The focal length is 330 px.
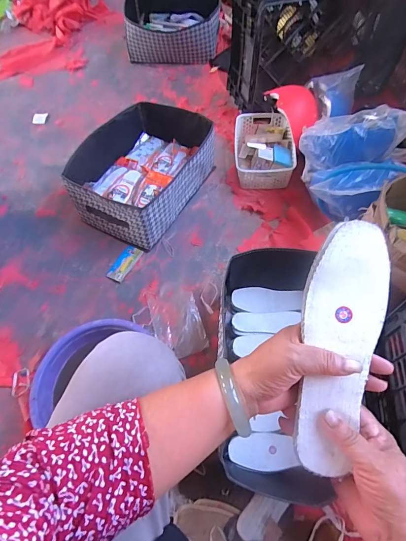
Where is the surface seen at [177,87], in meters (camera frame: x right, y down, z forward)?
(-0.116, -0.817, 1.487)

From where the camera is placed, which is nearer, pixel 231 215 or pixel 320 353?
pixel 320 353

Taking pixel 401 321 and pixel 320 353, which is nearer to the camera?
pixel 320 353

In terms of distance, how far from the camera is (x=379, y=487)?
0.270 m

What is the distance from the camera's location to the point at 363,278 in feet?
1.015

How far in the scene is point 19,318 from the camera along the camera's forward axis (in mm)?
916

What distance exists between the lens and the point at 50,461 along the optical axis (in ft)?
0.909

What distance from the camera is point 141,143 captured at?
3.968ft

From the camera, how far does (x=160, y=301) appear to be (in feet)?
3.032

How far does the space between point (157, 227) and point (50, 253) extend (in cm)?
35.6

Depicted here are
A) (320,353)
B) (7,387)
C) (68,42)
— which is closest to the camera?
(320,353)

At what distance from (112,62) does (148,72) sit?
0.638 ft

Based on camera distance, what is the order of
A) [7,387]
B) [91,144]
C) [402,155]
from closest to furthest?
[7,387] < [402,155] < [91,144]

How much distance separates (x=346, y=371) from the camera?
0.962 ft

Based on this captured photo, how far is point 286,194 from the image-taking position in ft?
3.636

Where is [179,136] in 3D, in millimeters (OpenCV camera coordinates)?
(-82, -468, 1160)

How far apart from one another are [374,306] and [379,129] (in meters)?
0.698

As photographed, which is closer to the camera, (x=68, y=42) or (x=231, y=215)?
(x=231, y=215)

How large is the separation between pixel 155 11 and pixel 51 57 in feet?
1.848

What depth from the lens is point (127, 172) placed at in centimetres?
110.8

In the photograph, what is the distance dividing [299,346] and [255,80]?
3.740 ft

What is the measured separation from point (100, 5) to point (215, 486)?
237.5cm

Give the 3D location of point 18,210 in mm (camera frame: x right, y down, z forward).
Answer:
(-630, -207, 1138)
